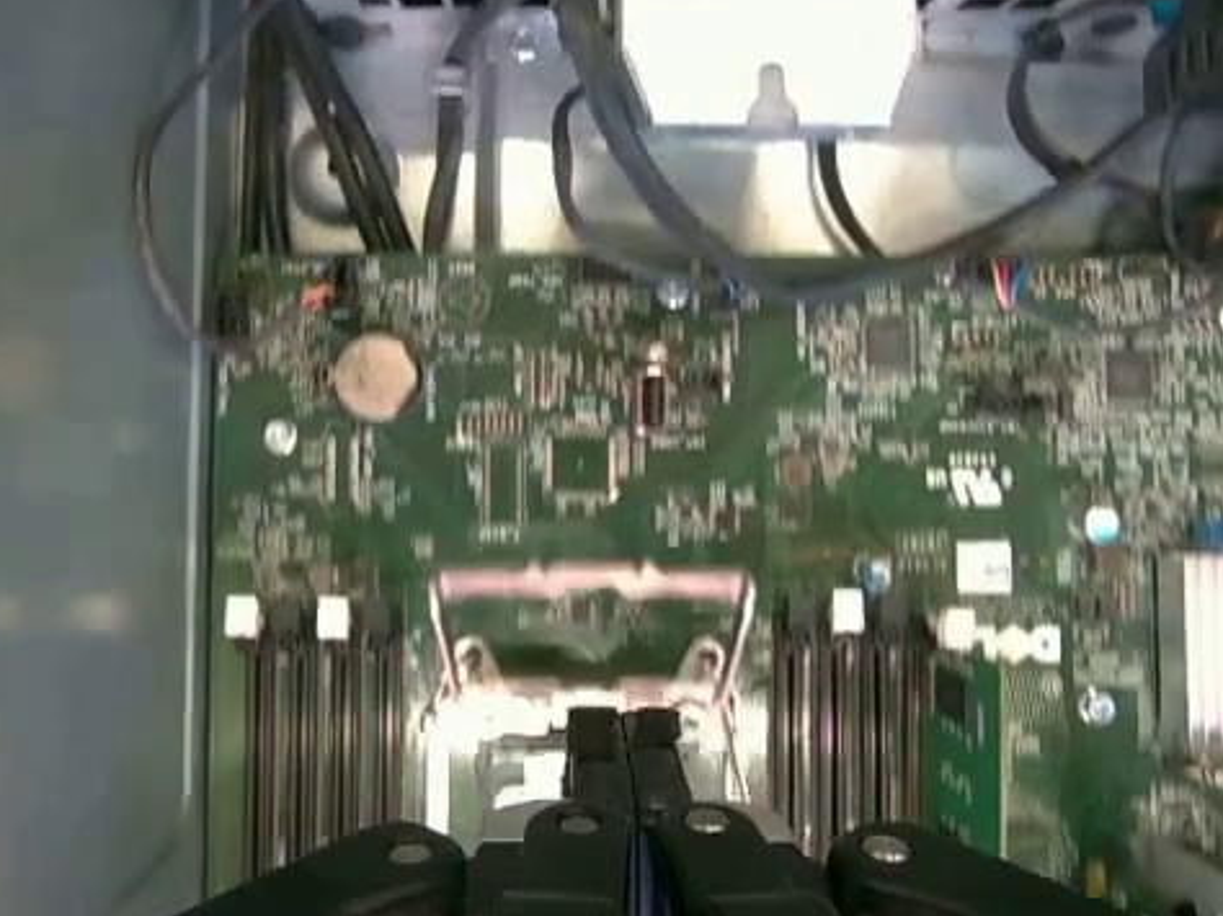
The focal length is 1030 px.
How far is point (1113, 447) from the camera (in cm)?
24.4
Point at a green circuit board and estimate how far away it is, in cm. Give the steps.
Position in the image: (545, 468)
Edges: (216, 563), (1165, 587)
Size in the image = √((1165 − 216)² + (587 − 563)²) = 949 px
Actual size ≈ 22.7 cm
Depth = focal length × actual size ÷ size in the image = 1030 × 22.7 ÷ 949 = 24.6 cm
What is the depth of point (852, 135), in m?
0.175
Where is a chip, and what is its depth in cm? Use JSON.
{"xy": [888, 341], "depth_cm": 24.6}
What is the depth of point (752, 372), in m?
0.246
